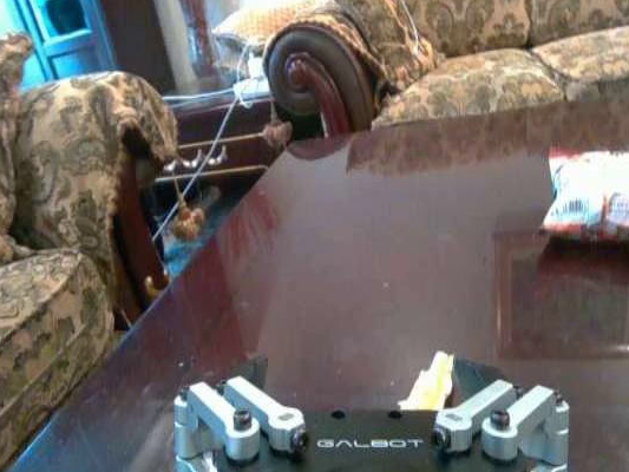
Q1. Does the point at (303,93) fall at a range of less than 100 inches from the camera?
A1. Yes.

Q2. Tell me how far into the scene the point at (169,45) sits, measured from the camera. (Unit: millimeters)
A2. Roughly 2347 millimeters.

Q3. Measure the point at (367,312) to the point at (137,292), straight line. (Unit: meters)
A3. I get 0.773 meters.

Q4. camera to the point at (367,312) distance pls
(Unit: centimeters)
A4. 32.8 centimeters, roughly.

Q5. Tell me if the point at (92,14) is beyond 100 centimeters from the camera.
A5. Yes.

